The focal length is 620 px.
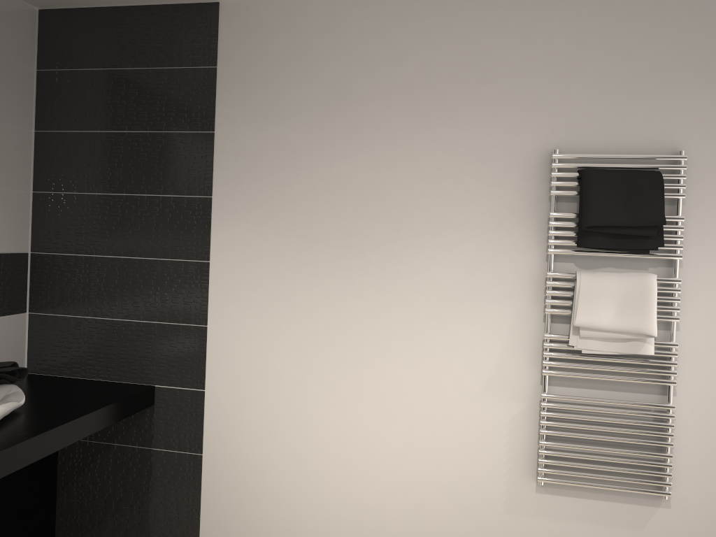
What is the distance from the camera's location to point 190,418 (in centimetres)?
270

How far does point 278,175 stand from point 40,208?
1156 mm

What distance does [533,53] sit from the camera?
2.40 m

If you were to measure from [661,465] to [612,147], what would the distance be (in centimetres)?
119

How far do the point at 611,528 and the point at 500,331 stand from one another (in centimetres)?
84

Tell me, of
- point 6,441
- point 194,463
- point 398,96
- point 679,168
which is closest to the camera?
point 6,441

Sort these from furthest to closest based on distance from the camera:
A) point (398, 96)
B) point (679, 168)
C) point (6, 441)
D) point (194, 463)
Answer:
1. point (194, 463)
2. point (398, 96)
3. point (679, 168)
4. point (6, 441)

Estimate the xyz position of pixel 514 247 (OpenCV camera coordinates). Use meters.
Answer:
(0.61, 0.00, 2.42)

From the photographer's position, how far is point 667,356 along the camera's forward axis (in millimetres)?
2273

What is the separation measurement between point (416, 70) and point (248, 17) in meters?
0.76

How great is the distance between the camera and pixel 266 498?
2.64m

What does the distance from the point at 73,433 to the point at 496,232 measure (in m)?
1.73

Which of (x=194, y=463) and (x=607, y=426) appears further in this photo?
(x=194, y=463)

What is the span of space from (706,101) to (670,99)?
124 mm

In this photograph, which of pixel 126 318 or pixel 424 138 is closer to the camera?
pixel 424 138

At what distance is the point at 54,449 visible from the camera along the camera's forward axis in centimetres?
210

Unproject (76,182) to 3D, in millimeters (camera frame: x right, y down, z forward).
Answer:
(-1277, -299, 2811)

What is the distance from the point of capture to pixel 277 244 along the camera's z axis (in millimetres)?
2619

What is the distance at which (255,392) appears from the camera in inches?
104

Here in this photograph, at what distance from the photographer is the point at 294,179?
8.54 feet

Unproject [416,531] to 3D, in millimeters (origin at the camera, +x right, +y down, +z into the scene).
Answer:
(236, 1147, 2506)

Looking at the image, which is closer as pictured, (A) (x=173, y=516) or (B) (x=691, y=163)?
(B) (x=691, y=163)

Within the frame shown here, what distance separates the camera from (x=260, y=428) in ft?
8.66
